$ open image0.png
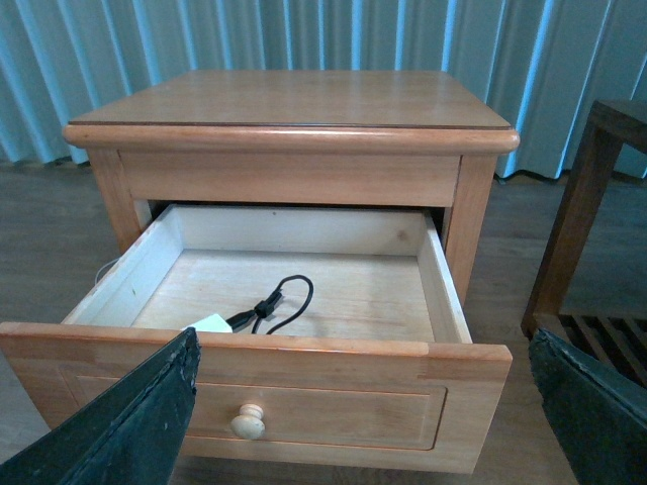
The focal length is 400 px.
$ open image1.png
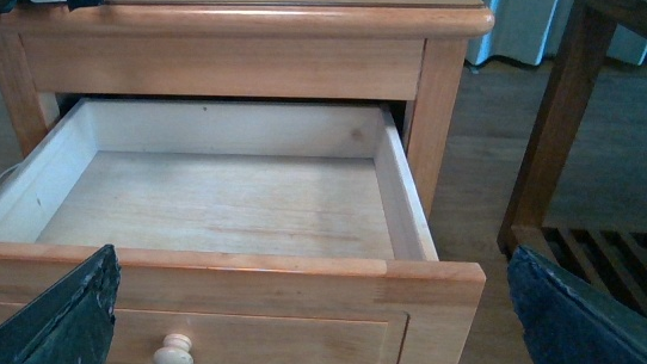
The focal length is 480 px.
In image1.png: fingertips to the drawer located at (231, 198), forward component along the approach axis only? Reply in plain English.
Roughly 13 inches ahead of the tips.

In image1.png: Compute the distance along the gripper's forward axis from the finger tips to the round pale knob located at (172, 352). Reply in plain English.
5 inches in the pointing direction.

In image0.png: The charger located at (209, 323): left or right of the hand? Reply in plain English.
My answer: left.

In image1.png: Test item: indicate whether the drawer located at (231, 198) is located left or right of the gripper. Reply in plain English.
From what I can see, left.

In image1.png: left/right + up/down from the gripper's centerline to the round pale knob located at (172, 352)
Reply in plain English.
The move is 3 inches left and 7 inches down.

